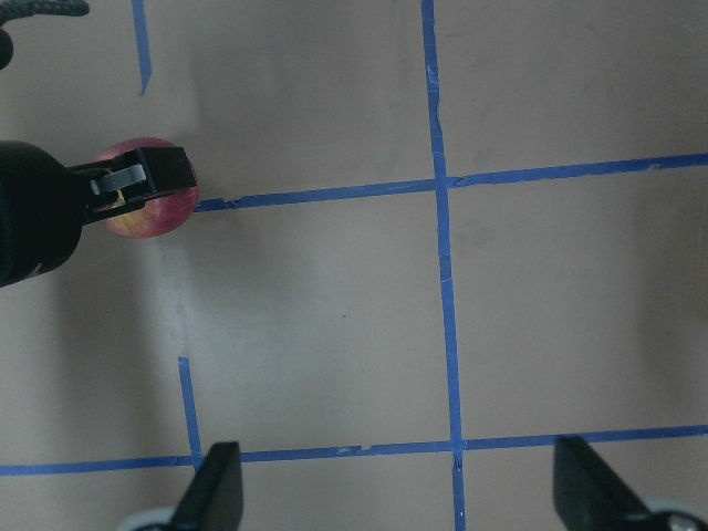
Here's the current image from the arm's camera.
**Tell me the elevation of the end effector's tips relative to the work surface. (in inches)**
The tool tip's height over the work surface is 12 in.

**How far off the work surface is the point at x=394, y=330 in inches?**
The point at x=394, y=330 is 0 in above the work surface.

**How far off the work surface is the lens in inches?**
The lens's height over the work surface is 18 in.

